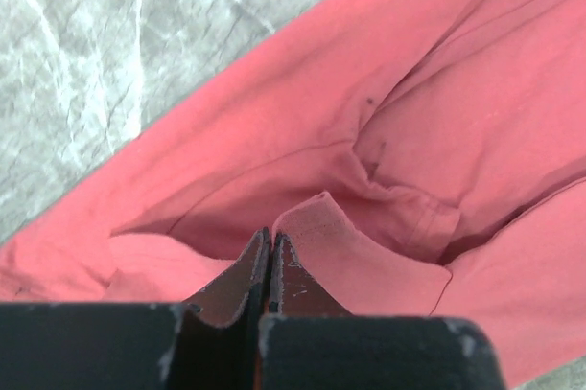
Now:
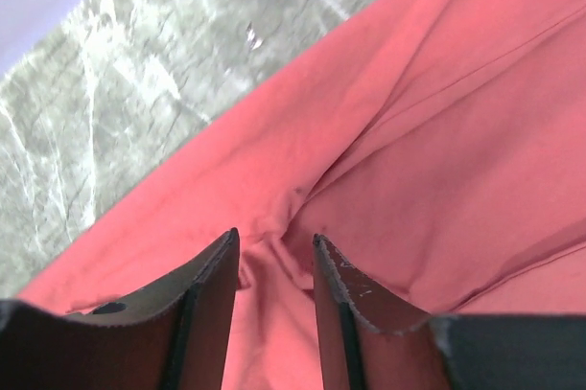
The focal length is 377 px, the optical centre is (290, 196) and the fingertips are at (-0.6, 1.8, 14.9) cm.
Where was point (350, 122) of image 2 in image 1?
[419, 38]
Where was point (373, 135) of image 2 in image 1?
[442, 52]
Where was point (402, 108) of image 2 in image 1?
[471, 27]
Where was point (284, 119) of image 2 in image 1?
[356, 30]
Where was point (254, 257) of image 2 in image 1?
[319, 167]
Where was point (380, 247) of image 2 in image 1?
[435, 164]
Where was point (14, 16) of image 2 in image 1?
out of view
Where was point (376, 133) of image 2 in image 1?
[445, 50]
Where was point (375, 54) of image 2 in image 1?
out of view
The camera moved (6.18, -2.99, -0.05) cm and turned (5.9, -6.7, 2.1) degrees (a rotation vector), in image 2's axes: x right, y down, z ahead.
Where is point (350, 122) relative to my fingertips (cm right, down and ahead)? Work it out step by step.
Match in image 1: (419, 38)
Lens distortion: small
With the camera's turn undone = (419, 38) rotated by (-5.9, 6.7, -2.1) degrees = (459, 70)
Disparity in x = 459 - 350 = 109 px
Pixels from centre = 459 - 290 = 169 px
Depth = (focal length · move right - pixels from centre · move ahead) / disparity = (377 · 6.18 - 169 · (-0.05)) / 109 = (2329.86 - (-8.45)) / 109 = 2338.31 / 109 = 21.5 cm
Right of the camera = (x - centre x) · depth / focal length = (350 - 290) · 21.5 / 377 = 3.4 cm
Down from the camera = (y - centre y) · depth / focal length = (122 - 196) · 21.5 / 377 = -4.2 cm
Offset = (right, down, depth) - fingertips = (3.4, -4.2, 21.5) - (-0.6, 1.8, 14.9) = (4.0, -6.0, 6.6) cm
Would the fingertips close on that exact spot? no
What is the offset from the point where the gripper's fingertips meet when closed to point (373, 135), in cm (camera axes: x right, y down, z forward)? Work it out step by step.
Match in image 1: (442, 52)
Lens distortion: small
With the camera's turn undone = (442, 52) rotated by (-5.9, 6.7, -2.1) degrees = (485, 82)
Disparity in x = 485 - 373 = 112 px
Pixels from centre = 485 - 290 = 195 px
Depth = (focal length · move right - pixels from centre · move ahead) / disparity = (377 · 6.18 - 195 · (-0.05)) / 112 = (2329.86 - (-9.75)) / 112 = 2339.61 / 112 = 20.9 cm
Right of the camera = (x - centre x) · depth / focal length = (373 - 290) · 20.9 / 377 = 4.6 cm
Down from the camera = (y - centre y) · depth / focal length = (135 - 196) · 20.9 / 377 = -3.4 cm
Offset = (right, down, depth) - fingertips = (4.6, -3.4, 20.9) - (-0.6, 1.8, 14.9) = (5.2, -5.2, 6.0) cm
Would the fingertips close on that exact spot? no
